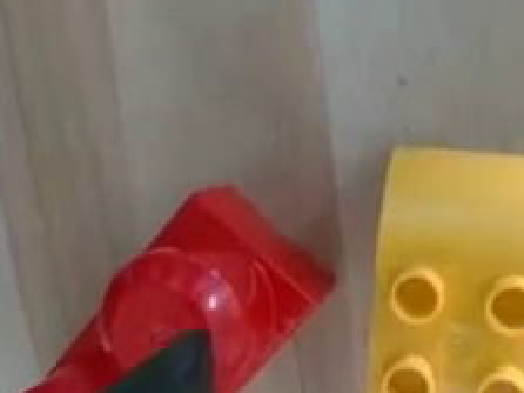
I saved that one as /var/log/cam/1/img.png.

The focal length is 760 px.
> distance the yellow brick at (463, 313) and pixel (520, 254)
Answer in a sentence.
From the yellow brick at (463, 313) to pixel (520, 254) it is 1.4 cm.
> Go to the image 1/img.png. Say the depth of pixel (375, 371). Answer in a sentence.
Pixel (375, 371) appears at a camera distance of 13.5 cm.
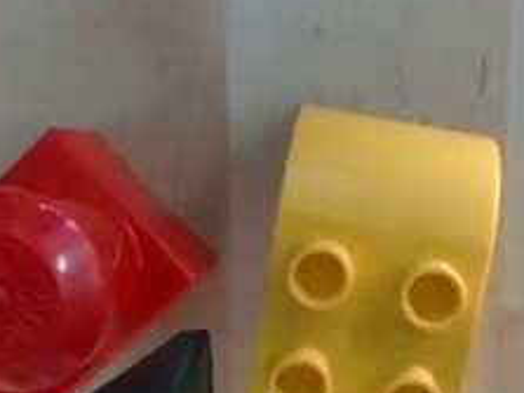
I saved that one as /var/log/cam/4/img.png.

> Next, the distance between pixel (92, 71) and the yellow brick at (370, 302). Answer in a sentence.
Taking depth into account, pixel (92, 71) and the yellow brick at (370, 302) are 6.1 cm apart.
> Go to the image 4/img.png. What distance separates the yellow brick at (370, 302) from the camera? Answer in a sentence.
The yellow brick at (370, 302) is at a depth of 10.9 cm.
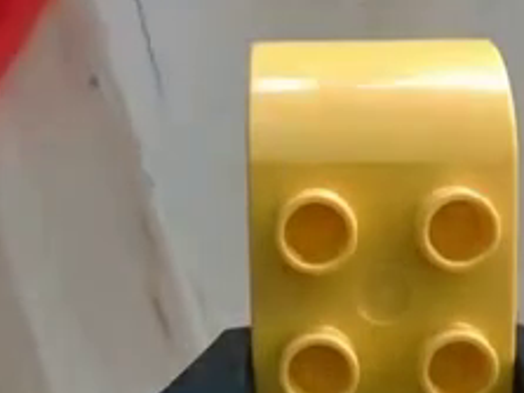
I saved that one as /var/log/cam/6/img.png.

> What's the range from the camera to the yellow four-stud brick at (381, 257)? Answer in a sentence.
The photo places the yellow four-stud brick at (381, 257) at a depth of 8.8 cm.
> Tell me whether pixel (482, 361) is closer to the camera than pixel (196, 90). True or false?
True
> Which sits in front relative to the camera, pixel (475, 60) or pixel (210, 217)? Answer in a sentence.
Of pixel (210, 217) and pixel (475, 60), the one nearer the lens is pixel (475, 60).
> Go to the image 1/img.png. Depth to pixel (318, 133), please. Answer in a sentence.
The depth at pixel (318, 133) is 15.3 cm.
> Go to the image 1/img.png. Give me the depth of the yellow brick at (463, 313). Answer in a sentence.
From where the picture was taken, the yellow brick at (463, 313) is about 12.9 cm away.
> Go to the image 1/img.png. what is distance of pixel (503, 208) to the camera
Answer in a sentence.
The camera sees pixel (503, 208) at a depth of 13.3 cm.
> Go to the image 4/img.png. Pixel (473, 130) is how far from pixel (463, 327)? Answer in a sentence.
The estimated distance from pixel (473, 130) to pixel (463, 327) is 3.6 cm.
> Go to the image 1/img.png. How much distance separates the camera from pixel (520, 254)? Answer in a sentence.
The range from the camera to pixel (520, 254) is 12.7 cm.
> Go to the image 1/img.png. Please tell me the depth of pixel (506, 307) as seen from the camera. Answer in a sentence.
The depth at pixel (506, 307) is 12.6 cm.
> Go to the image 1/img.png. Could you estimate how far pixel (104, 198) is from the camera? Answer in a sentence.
In camera coordinates, pixel (104, 198) has a depth of 16.8 cm.
